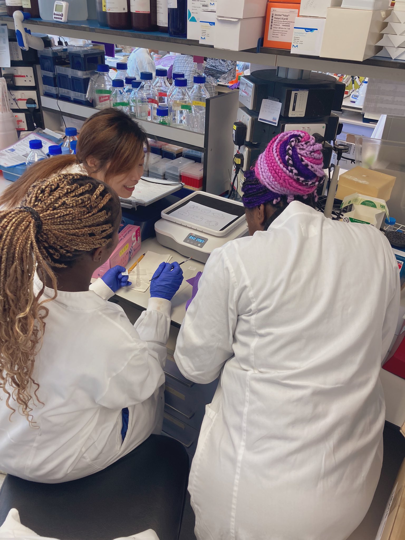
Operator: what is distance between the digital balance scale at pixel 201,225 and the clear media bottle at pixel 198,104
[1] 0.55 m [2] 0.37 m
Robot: 1
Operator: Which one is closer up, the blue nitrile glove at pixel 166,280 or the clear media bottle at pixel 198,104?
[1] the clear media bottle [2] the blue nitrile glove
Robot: 2
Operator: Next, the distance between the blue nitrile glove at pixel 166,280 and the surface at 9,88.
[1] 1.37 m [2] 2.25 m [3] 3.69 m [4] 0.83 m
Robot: 1
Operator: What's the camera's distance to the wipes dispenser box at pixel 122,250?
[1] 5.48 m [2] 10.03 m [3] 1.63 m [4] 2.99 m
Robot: 3
